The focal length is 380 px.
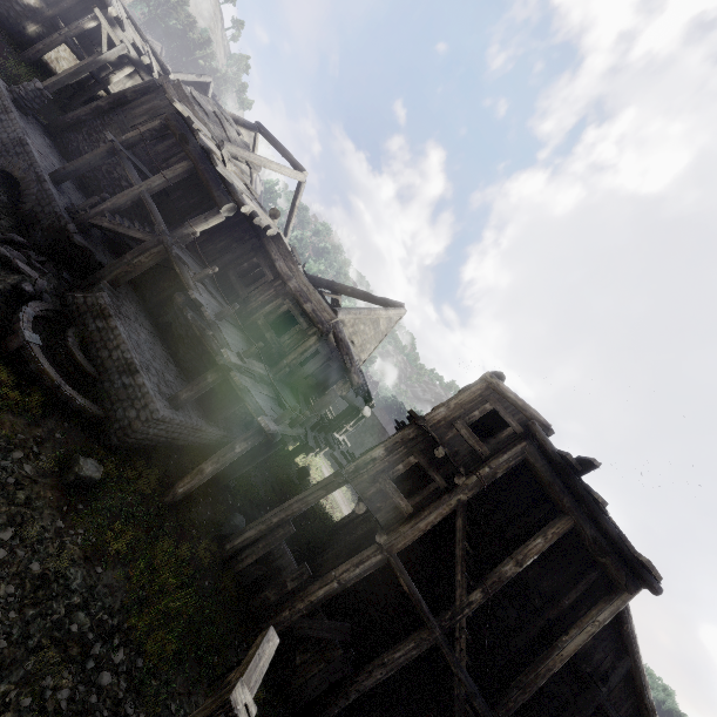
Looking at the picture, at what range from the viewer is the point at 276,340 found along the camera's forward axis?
43.5 ft

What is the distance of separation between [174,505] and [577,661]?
12.6 m

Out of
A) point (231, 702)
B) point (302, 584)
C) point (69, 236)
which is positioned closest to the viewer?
point (231, 702)

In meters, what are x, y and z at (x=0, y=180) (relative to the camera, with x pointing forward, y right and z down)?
(12.64, -12.07, -6.01)

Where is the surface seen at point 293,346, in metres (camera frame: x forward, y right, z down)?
(13.25, -2.28, -0.41)

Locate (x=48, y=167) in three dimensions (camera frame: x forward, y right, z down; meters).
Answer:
(13.74, -11.35, -7.00)

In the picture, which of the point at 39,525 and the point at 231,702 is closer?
the point at 231,702

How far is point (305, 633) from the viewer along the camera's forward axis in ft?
32.4

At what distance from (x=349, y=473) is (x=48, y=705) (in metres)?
7.16

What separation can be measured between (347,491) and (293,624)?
2108 cm

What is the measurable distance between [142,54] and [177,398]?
2103cm

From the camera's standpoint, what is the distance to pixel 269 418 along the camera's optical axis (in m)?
10.2

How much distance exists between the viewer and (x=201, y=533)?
33.9 feet

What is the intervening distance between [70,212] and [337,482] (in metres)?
12.6

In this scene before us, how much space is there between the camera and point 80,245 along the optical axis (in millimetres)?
12240

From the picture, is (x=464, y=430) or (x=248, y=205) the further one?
(x=248, y=205)

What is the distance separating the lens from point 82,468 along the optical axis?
26.8 feet

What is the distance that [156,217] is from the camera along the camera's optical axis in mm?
12301

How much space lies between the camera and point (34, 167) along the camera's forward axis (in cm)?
1263

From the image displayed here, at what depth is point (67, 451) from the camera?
858 centimetres

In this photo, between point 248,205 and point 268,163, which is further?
point 268,163

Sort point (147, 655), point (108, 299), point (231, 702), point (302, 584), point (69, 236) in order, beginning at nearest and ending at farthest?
point (231, 702) < point (147, 655) < point (302, 584) < point (108, 299) < point (69, 236)

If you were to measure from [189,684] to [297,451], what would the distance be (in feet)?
31.3
